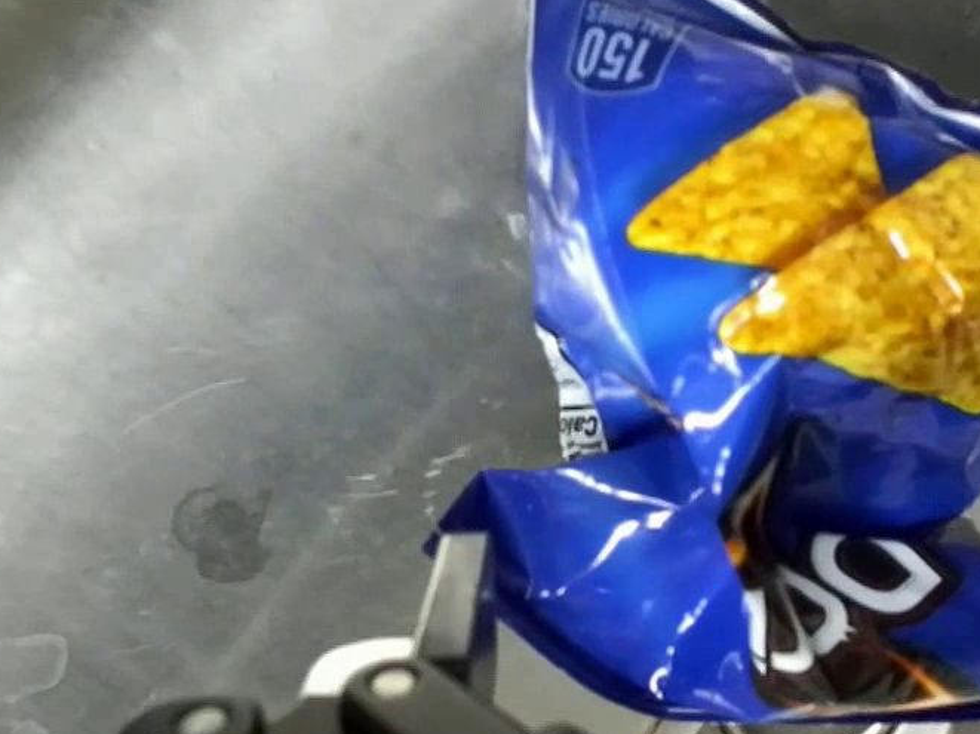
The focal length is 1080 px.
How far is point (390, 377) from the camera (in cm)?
22.1
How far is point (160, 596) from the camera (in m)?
0.241
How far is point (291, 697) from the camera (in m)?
0.257
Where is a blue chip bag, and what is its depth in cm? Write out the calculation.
Position in the image: (871, 267)
Endpoints: (697, 717), (942, 93)
Size in the image = sqrt((942 - 697)^2 + (717 - 93)^2) = 670 px
True size ≈ 10.0 cm
Distance from the camera = focal length * true size / size in the image = 1080 * 10.0 / 670 = 16.1 cm
